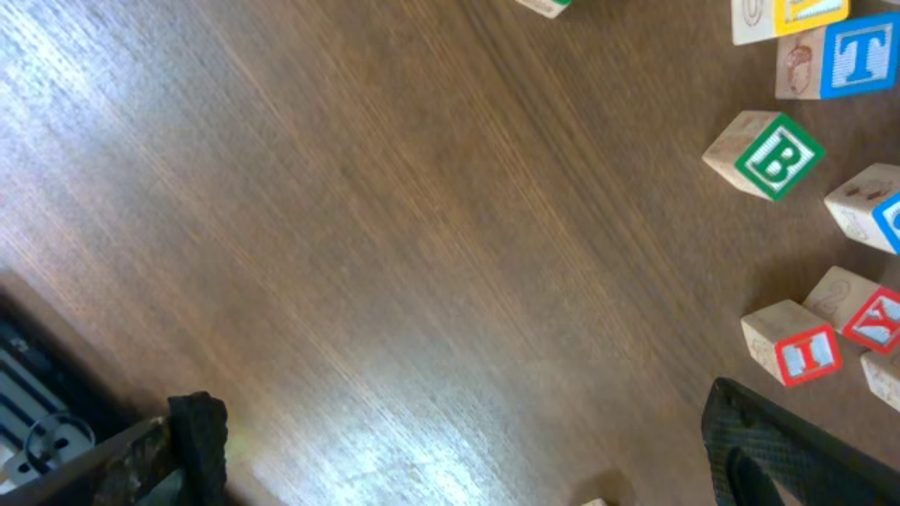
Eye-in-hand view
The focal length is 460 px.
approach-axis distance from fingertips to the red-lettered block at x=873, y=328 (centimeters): 12
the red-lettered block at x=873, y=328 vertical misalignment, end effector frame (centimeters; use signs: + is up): -7
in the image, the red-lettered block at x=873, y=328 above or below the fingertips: above
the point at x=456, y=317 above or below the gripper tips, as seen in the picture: above
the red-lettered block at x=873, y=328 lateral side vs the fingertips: right
